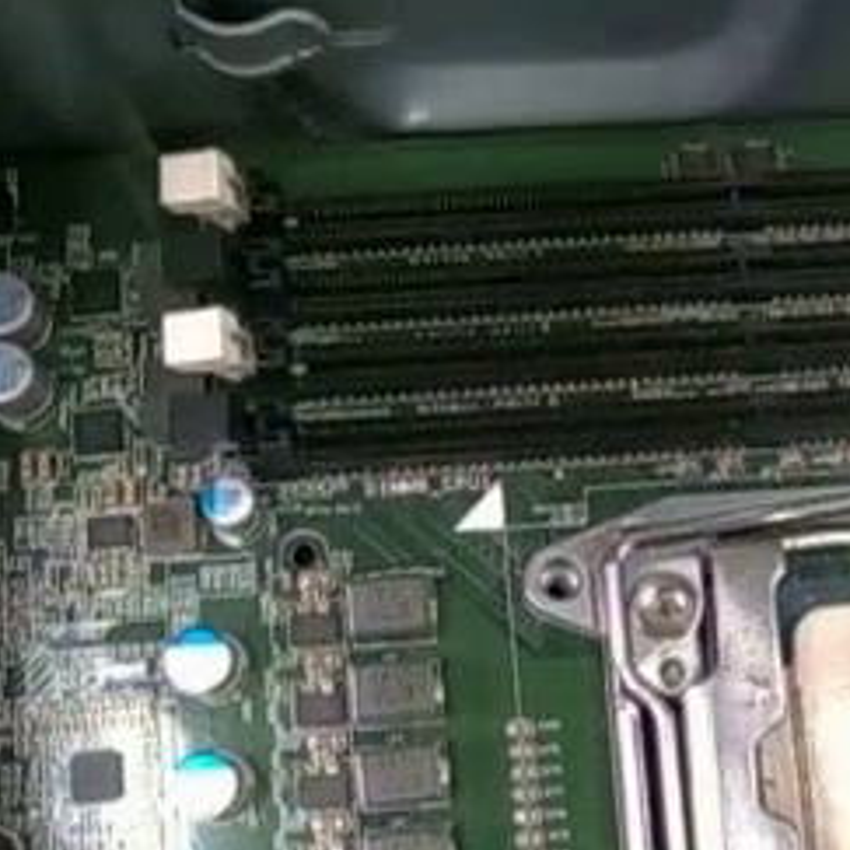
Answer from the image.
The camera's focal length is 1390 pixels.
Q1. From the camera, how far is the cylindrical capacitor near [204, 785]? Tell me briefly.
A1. Roughly 0.17m.

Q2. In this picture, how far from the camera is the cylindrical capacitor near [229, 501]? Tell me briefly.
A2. Somewhere near 0.17m.

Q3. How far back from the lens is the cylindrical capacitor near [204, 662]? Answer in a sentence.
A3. The camera is 0.17m from the cylindrical capacitor near [204, 662].

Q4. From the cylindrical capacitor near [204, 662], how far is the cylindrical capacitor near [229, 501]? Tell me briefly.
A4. Close to 0.02m.

